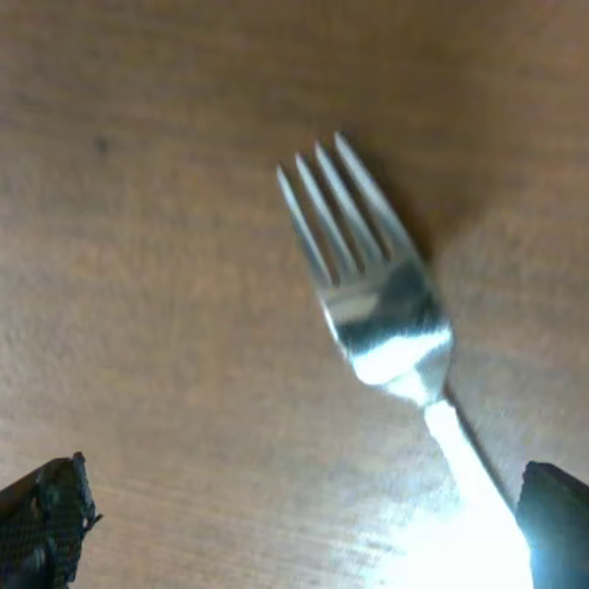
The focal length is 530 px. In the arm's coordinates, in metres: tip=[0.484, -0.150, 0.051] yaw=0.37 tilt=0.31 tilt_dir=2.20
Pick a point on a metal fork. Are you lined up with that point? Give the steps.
Metal fork: pixel (377, 293)
Spot straight below the gripper: (313, 391)
Error right in the image ≈ 0.016 m
Error up in the image ≈ 0.028 m
Image right, in the arm's axes = (cos(yaw), sin(yaw)) = (cos(0.37), sin(0.37)) = (0.932, 0.362)
Image up, in the arm's axes = (-sin(yaw), cos(yaw)) = (-0.362, 0.932)
Move = error right × image right + error up × image up = 0.016 × (0.932, 0.362) + 0.028 × (-0.362, 0.932) = (0.005, 0.032) m
New position = tip + move = (0.484, -0.150) + (0.005, 0.032) = (0.489, -0.118) m
Length of the move = √(0.005² + 0.032²) = 0.032 m
Lined up (within 0.02 m)? 0.032 ≥ 0.02, so no
